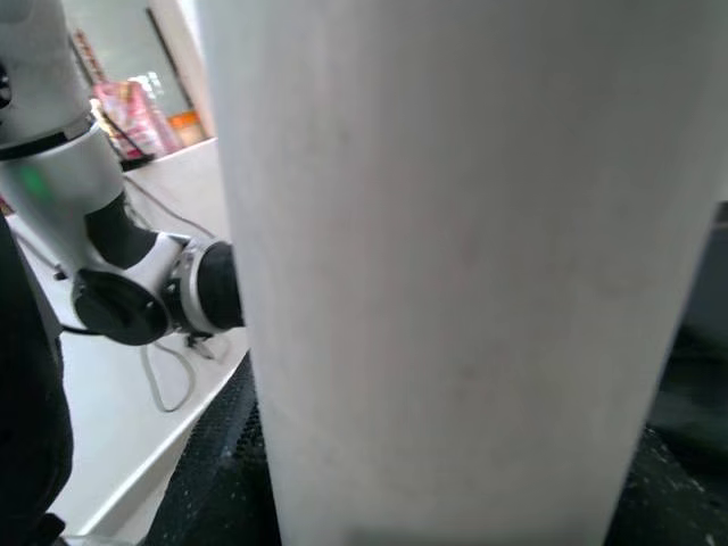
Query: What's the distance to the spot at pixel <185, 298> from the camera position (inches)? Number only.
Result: 12.8
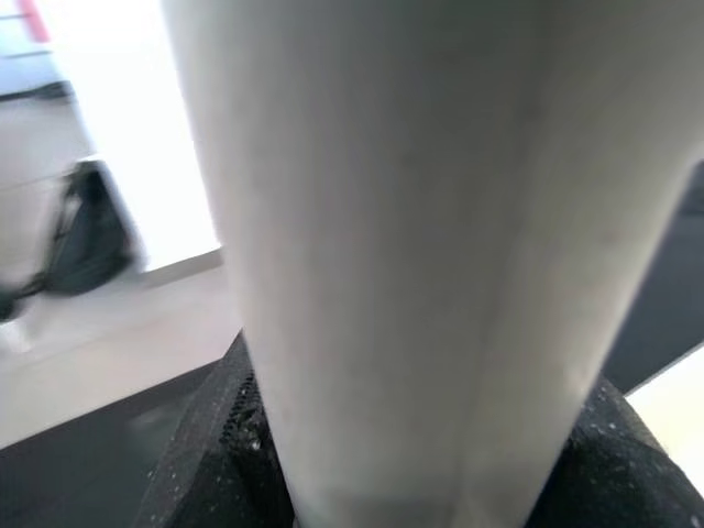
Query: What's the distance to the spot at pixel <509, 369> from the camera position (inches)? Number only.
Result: 2.0
